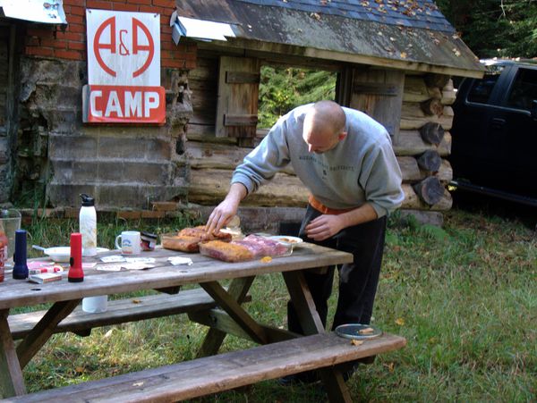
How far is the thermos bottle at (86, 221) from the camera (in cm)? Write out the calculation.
Endpoints: (87, 194), (87, 256)
Actual span ≈ 30.5 cm
Span in pixels = 256 - 194 = 62 px
Focal length ≈ 780 px
Distance from the camera = focal length · actual span / span in pixels = 780 · 30.5 / 62 = 383.7 cm
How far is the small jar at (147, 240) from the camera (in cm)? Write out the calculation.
Endpoints: (148, 232), (148, 251)
Actual span ≈ 10.1 cm
Span in pixels = 251 - 232 = 19 px
Distance from the camera = focal length · actual span / span in pixels = 780 · 10.1 / 19 = 414.6 cm
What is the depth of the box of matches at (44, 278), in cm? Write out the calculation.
Endpoints: (28, 280), (62, 275)
Actual span ≈ 15.2 cm
Span in pixels = √((62 - 28)² + (280 - 275)²) = 34 px
Distance from the camera = focal length · actual span / span in pixels = 780 · 15.2 / 34 = 348.7 cm
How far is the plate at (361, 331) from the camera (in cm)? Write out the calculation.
Endpoints: (334, 330), (382, 333)
Actual span ≈ 26.4 cm
Span in pixels = √((382 - 334)² + (333 - 330)²) = 48 px
Distance from the camera = focal length · actual span / span in pixels = 780 · 26.4 / 48 = 429.0 cm
